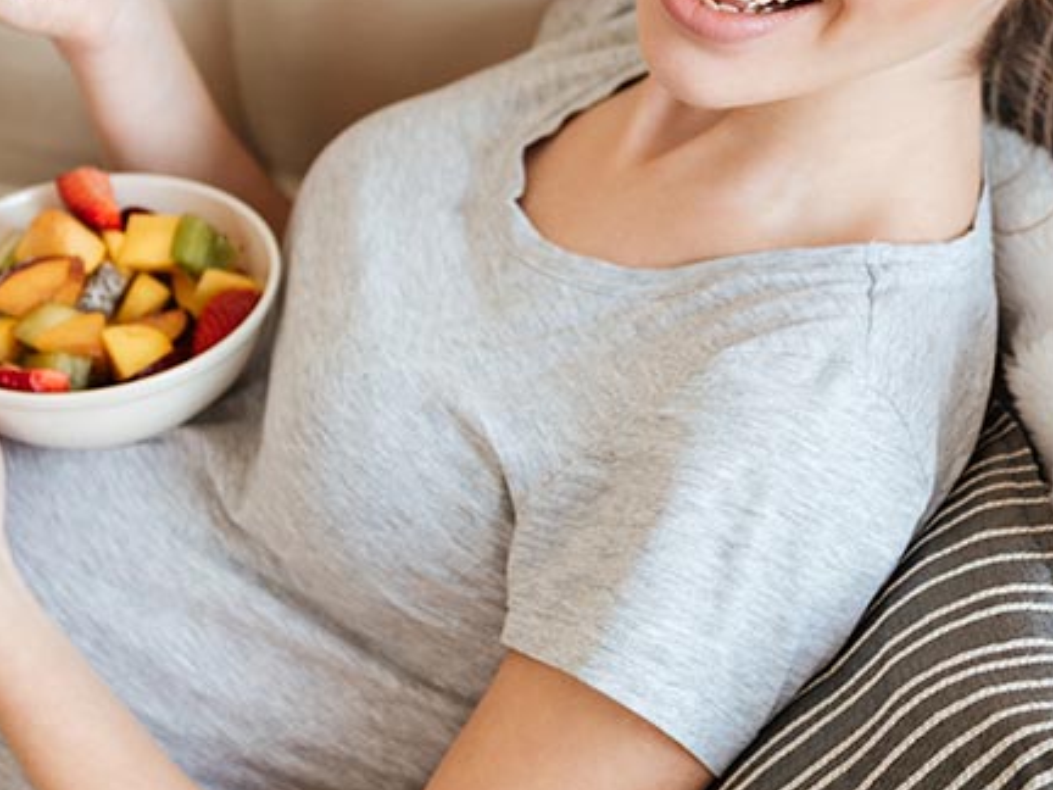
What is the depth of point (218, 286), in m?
1.163
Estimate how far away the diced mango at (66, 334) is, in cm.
110.9
